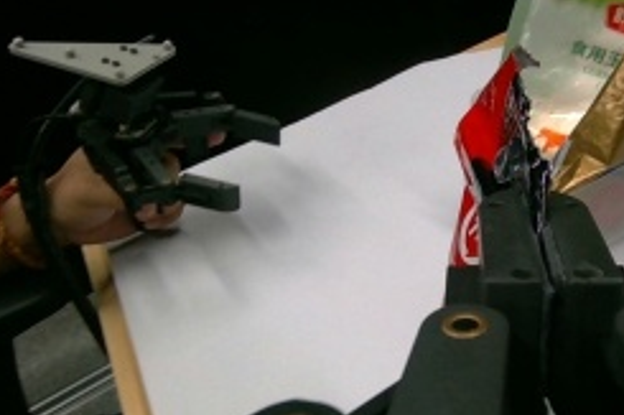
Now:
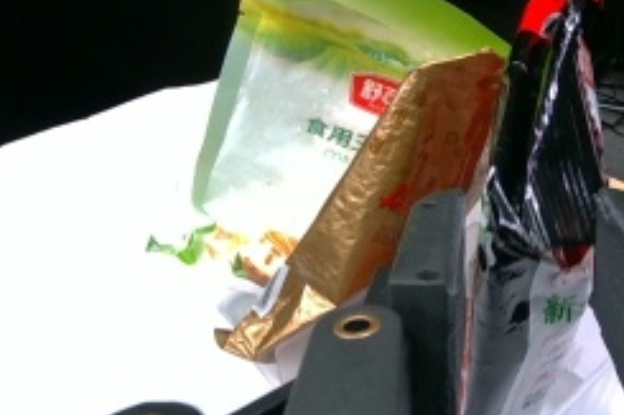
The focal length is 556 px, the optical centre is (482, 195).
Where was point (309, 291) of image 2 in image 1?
[586, 158]
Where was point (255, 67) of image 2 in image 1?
[537, 5]
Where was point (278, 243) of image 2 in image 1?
[550, 137]
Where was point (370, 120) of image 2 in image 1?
[620, 38]
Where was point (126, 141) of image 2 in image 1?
[404, 100]
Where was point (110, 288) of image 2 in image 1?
[418, 192]
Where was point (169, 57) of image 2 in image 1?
[396, 55]
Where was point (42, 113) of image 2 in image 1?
[310, 107]
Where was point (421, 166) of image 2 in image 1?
out of view
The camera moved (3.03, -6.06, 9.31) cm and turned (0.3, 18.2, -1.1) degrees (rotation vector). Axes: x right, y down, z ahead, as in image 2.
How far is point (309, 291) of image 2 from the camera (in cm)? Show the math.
Match in image 1: (586, 158)
Lens distortion: small
With the camera's turn undone = (586, 158) rotated by (-0.3, -18.2, 1.1) degrees = (408, 162)
Shift in y = 162 - 291 = -129 px
Pixels from centre = 162 - 195 = -33 px
Depth = (focal length * move down - pixels from centre * move ahead) / shift = (556 * (-6.06) - (-33) * 9.31) / (-129) = (-3369.36 - (-307.23)) / (-129) = -3062.13 / (-129) = 23.7 cm
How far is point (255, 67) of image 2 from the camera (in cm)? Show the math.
Match in image 1: (537, 5)
Lens distortion: small
With the camera's turn undone = (537, 5) rotated by (-0.3, -18.2, 1.1) degrees = (362, 4)
Shift in x = 362 - 255 = 107 px
Pixels from centre = 362 - 482 = -120 px
Depth = (focal length * move right - pixels from centre * move ahead) / shift = (556 * 3.03 - (-120) * 9.31) / 107 = (1684.68 - (-1117.2)) / 107 = 2801.88 / 107 = 26.2 cm
